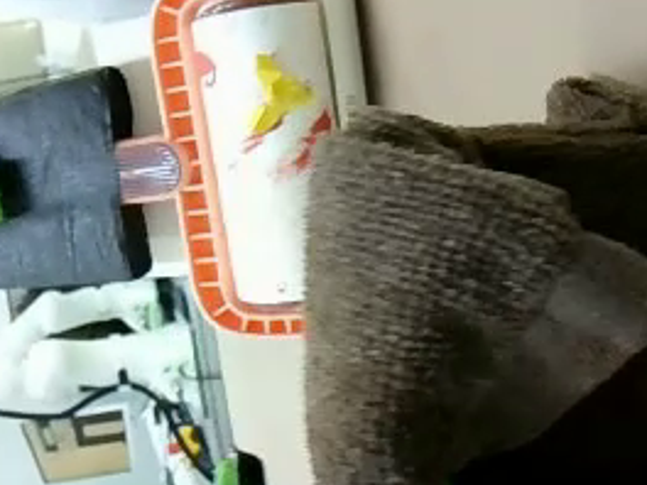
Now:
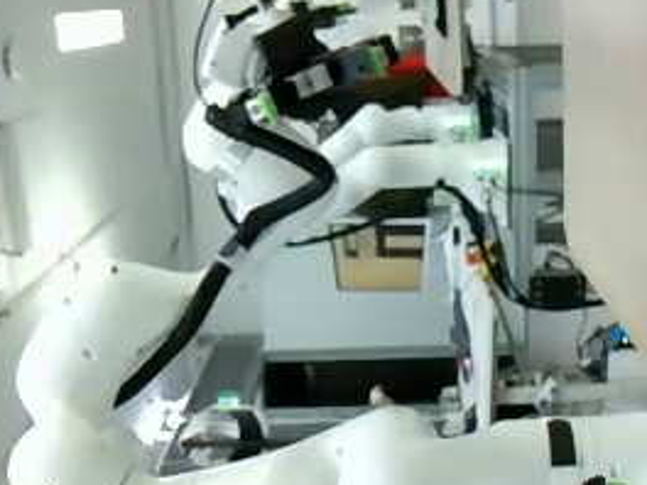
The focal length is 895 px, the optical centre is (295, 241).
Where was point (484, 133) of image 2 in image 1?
[166, 316]
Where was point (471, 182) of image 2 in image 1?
[158, 374]
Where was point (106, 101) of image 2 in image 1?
out of view
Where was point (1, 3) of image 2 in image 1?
out of view
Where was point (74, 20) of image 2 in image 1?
out of view
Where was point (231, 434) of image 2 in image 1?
out of view
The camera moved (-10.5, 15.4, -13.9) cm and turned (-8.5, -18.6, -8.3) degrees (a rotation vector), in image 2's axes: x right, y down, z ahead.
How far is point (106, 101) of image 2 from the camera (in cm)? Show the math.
In image 1: out of view, so can't triangulate
Depth ≈ 468.6 cm
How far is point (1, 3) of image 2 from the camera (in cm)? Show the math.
In image 1: out of view, so can't triangulate
Depth ≈ 345.2 cm
